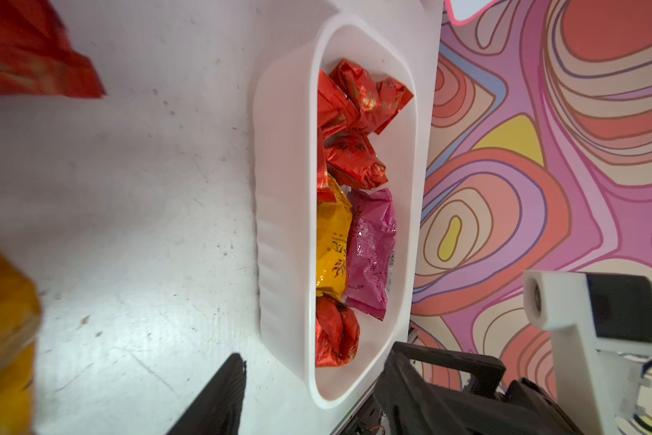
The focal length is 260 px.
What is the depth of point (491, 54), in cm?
49.3
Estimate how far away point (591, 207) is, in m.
0.415
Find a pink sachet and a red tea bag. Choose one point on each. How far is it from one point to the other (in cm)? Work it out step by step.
Pink sachet: pixel (370, 248), depth ~ 26.3 cm
Red tea bag: pixel (380, 99), depth ~ 20.6 cm
Difference in the image plane ~ 11.7 cm
Depth difference = 26.3 - 20.6 = 5.7 cm
Total distance = sqrt(difference in the image plane**2 + depth difference**2) = sqrt(11.7**2 + 5.7**2) = 13.0 cm
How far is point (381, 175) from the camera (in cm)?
24.3
